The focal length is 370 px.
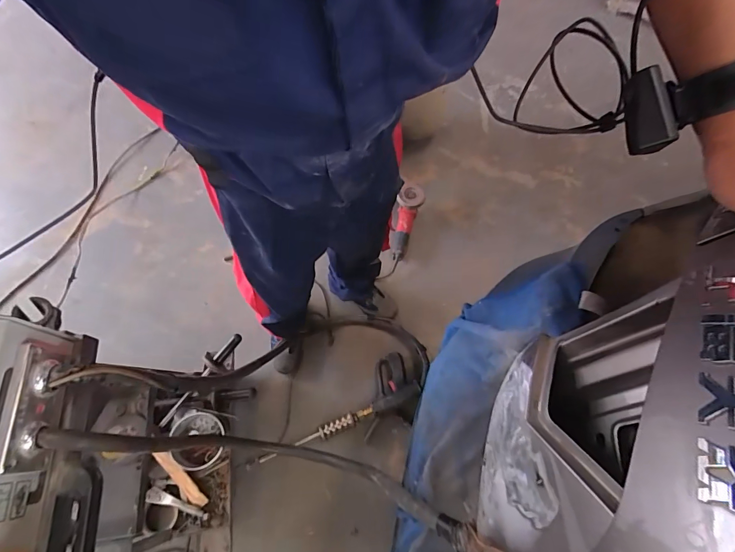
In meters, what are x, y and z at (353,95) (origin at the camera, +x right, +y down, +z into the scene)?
(-0.010, -0.130, 0.268)

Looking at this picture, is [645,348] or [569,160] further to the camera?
[569,160]

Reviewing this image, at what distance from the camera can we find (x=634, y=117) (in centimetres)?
33.6

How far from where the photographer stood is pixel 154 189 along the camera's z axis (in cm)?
149.7

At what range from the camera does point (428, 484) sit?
0.519 m

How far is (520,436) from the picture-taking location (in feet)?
1.421

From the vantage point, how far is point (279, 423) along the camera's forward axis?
1156mm

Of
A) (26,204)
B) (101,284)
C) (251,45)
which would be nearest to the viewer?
(251,45)

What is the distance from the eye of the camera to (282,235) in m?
0.596

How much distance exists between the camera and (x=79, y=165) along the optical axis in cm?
165.6

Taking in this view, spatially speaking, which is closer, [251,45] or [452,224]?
[251,45]

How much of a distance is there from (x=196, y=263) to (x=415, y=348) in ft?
2.774

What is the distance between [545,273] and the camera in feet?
1.798

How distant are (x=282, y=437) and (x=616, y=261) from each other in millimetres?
1012

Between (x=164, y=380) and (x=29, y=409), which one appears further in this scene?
(x=164, y=380)

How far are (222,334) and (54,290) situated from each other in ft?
2.128

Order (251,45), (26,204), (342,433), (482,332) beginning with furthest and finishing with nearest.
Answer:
(26,204)
(342,433)
(482,332)
(251,45)

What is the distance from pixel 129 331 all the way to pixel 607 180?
6.463 ft

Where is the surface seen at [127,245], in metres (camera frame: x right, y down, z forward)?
(-0.915, -0.115, 1.410)

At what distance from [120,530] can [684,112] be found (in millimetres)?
1054

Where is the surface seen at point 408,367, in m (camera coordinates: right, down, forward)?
(0.135, 0.298, 1.209)

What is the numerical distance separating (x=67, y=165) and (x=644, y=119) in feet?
6.794

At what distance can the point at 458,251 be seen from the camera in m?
1.503
